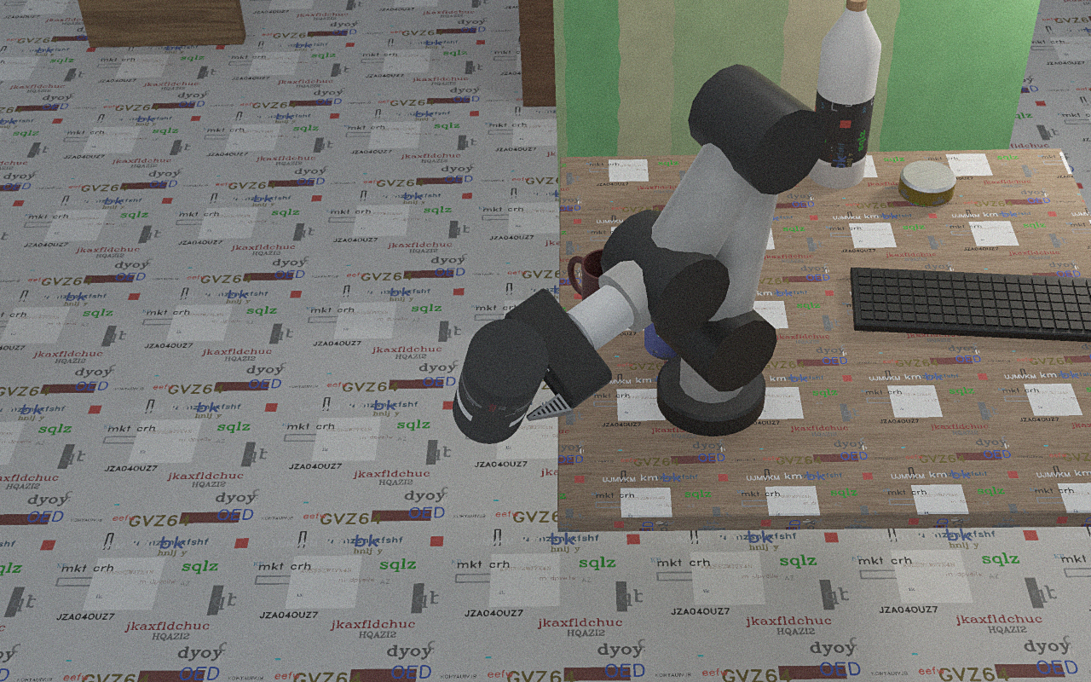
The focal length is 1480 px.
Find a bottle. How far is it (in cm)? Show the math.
Location: (499, 380)
Edges: (462, 366), (534, 396)
Span in pixels = sqrt((534 - 462)^2 + (396 - 366)^2) = 78 px
Physical span ≈ 8.3 cm
Distance from the camera = focal length * physical span / span in pixels = 1480 * 8.3 / 78 = 157.5 cm
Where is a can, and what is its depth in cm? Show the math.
Location: (926, 183)
Edges: (899, 179), (954, 188)
Span in pixels = sqrt((954 - 899)^2 + (188 - 179)^2) = 56 px
Physical span ≈ 8.3 cm
Distance from the camera = focal length * physical span / span in pixels = 1480 * 8.3 / 56 = 219.4 cm
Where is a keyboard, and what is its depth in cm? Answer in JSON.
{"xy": [972, 304], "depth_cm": 208.7}
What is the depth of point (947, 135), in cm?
271.5
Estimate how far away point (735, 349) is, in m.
1.842
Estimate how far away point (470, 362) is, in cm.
158.3
